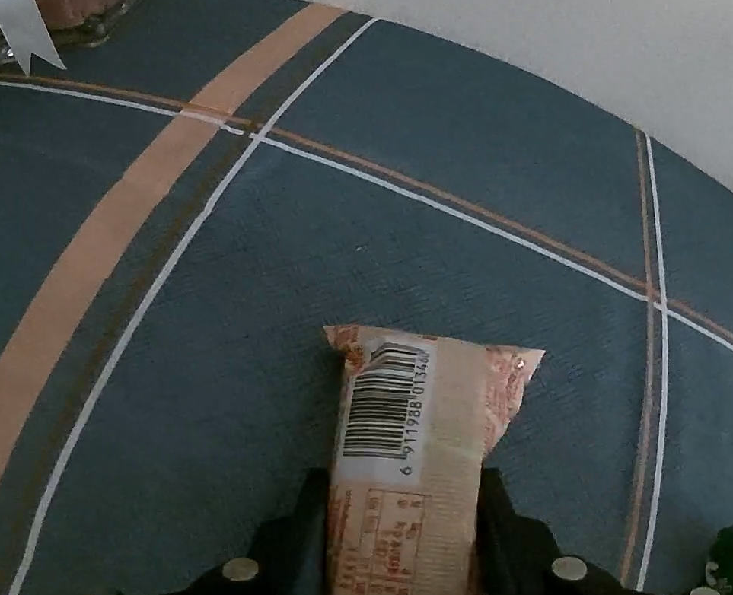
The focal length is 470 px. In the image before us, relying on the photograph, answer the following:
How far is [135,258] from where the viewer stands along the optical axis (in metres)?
0.160

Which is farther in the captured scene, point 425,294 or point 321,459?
point 425,294

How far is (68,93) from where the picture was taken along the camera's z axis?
0.203 metres

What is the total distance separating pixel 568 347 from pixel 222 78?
0.695 ft

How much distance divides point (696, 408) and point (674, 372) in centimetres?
2.1

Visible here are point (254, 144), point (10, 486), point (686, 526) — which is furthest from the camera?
point (254, 144)

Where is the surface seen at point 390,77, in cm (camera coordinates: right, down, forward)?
(1.2, -12.3, 24.1)

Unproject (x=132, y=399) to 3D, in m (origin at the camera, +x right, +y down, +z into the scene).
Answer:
(-0.076, 0.030, 0.134)

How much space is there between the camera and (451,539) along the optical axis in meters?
0.094

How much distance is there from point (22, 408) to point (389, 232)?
5.97 inches

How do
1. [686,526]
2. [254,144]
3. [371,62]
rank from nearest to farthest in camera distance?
[686,526]
[254,144]
[371,62]

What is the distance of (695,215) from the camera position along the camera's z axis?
243 millimetres

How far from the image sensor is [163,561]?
0.365 feet

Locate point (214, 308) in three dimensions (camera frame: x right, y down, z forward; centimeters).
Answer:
(-5.2, 0.3, 15.5)

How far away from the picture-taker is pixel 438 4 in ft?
0.868

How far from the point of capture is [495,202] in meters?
0.204

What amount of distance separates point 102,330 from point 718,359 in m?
0.273

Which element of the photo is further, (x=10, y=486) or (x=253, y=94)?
(x=253, y=94)

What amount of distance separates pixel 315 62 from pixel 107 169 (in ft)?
0.414

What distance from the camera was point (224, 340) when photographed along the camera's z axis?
150 mm

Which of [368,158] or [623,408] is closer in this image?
[623,408]

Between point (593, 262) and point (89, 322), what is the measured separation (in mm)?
210

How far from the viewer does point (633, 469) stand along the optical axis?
0.150m
